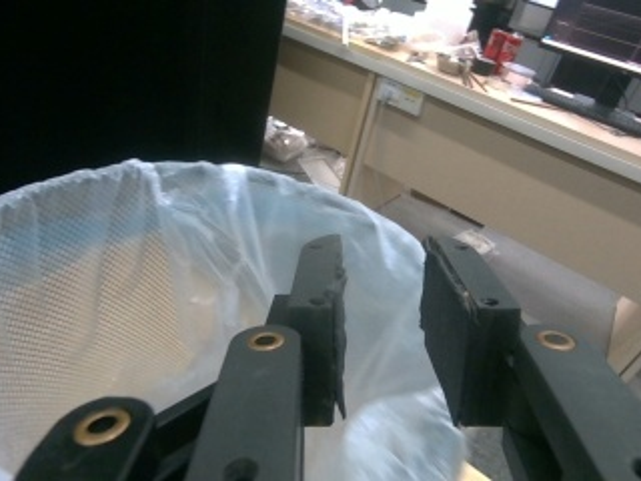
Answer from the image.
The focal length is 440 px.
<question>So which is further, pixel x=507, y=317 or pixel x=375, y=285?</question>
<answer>Pixel x=375, y=285</answer>
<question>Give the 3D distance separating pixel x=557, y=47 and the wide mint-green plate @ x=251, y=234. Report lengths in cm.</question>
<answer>No wide mint-green plate in view</answer>
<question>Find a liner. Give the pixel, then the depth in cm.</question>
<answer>x=101, y=279, 27.9 cm</answer>
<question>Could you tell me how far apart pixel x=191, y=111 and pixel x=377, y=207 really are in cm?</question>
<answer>109.8 cm</answer>
